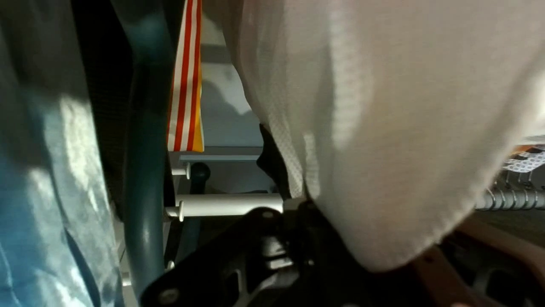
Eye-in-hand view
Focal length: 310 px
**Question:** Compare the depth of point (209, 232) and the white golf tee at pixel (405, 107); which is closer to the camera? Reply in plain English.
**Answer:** The white golf tee at pixel (405, 107), by the look of it.

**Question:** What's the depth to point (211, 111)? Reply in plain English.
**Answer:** It's about 56.3 cm away.

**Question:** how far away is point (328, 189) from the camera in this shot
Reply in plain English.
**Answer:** The depth is 10.4 cm.

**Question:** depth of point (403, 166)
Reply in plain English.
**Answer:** 8.3 cm.

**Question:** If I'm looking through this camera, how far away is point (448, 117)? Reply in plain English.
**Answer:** It's 7.7 cm away.

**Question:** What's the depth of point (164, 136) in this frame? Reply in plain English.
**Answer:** Depth: 15.6 cm.

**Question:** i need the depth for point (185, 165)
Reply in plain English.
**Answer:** Estimated at 34.0 cm.

